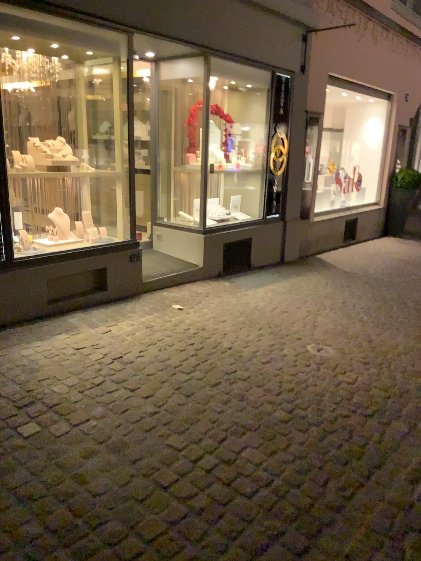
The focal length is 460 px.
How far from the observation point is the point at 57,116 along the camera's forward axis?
14.0ft

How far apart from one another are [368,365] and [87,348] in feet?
6.70

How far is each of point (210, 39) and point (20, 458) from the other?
428 centimetres

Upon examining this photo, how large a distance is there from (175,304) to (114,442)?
85.0 inches

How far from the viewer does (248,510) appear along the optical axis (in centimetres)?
189

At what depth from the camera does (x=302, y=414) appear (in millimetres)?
2666

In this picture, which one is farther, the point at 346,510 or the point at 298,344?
the point at 298,344

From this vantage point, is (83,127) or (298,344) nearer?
(298,344)

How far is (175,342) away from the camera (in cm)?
352

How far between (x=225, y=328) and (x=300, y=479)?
6.05ft

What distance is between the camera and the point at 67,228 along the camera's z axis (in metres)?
4.29

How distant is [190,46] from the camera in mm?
4559

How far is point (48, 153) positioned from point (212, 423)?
271 centimetres

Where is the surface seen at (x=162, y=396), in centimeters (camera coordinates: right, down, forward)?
(-28, 71, 270)

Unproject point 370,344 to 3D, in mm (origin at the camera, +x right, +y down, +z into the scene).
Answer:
(1343, 582, 3879)

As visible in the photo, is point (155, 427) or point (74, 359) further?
point (74, 359)

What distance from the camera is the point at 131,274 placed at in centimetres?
447

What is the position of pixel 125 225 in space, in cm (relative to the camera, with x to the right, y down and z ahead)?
(-80, -46, 438)

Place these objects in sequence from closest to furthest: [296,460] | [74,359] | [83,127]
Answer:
[296,460], [74,359], [83,127]

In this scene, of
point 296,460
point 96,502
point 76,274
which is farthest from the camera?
point 76,274

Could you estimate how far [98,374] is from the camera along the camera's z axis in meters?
2.87

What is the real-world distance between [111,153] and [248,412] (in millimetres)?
2809

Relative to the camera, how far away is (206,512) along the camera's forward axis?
1.86m
